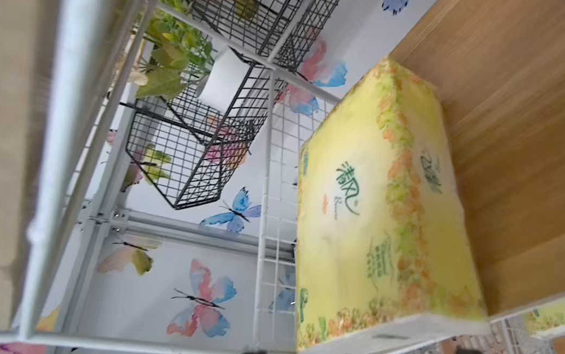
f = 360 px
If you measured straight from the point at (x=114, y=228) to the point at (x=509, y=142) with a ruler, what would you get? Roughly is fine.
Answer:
~0.72 meters
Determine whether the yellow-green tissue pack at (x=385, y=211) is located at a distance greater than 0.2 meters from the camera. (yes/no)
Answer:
No.
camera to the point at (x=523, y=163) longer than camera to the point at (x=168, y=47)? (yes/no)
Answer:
No.
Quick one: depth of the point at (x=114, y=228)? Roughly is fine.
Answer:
Somewhere near 0.74 meters.
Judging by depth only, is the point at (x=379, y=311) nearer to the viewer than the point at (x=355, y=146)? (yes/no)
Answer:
Yes.
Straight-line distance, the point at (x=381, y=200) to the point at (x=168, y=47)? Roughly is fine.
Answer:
0.31 meters or so.
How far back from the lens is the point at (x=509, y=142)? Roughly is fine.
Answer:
Its depth is about 0.16 meters.
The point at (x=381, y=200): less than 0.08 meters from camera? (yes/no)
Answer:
No.
